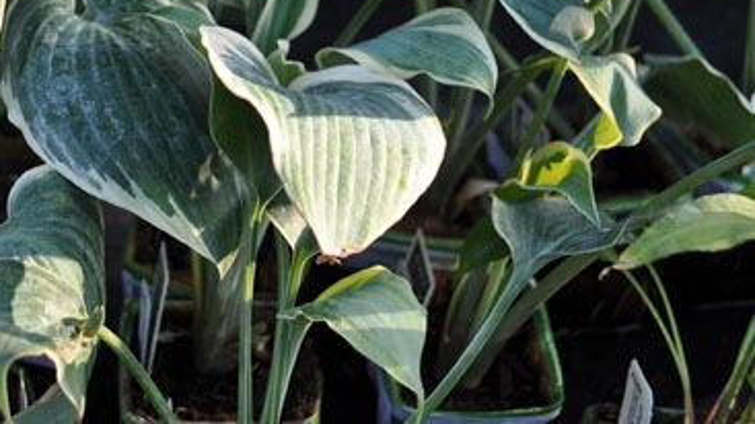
please estimate depth for the white plant label at <420, 268>
[cm] Roughly is fine.
The white plant label at <420, 268> has a depth from the camera of 122 centimetres.
Tell me how wide the white plant label at <420, 268> is. [cm] Roughly is fine.
The width across the white plant label at <420, 268> works out to 2 centimetres.
distance the white plant label at <420, 268> and the plastic plant tag at <157, 305>
[cm] Roughly is fine.
The distance from the white plant label at <420, 268> to the plastic plant tag at <157, 305> is 18 centimetres.
